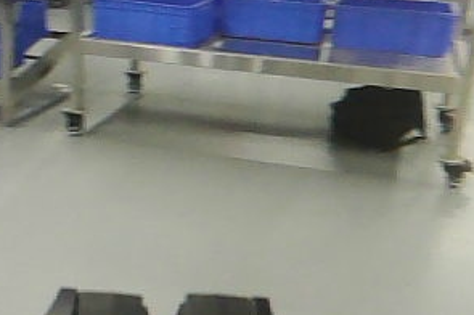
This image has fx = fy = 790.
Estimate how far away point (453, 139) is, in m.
2.659
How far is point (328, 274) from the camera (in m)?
2.088
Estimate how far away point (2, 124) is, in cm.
317.0
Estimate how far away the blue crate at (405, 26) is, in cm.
280.4
